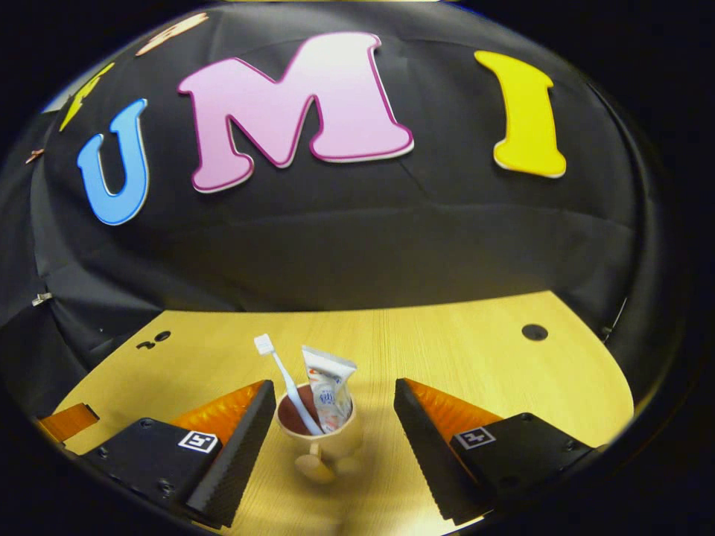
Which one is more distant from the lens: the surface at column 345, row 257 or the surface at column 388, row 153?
surface at column 345, row 257
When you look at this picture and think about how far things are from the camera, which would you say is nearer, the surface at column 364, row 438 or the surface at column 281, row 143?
surface at column 364, row 438
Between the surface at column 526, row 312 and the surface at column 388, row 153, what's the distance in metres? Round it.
0.44
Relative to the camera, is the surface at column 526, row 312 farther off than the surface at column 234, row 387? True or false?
true
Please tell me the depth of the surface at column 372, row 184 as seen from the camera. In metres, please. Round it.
0.35
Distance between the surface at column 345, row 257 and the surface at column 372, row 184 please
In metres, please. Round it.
0.15
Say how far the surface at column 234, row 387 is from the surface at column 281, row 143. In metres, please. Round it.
0.45
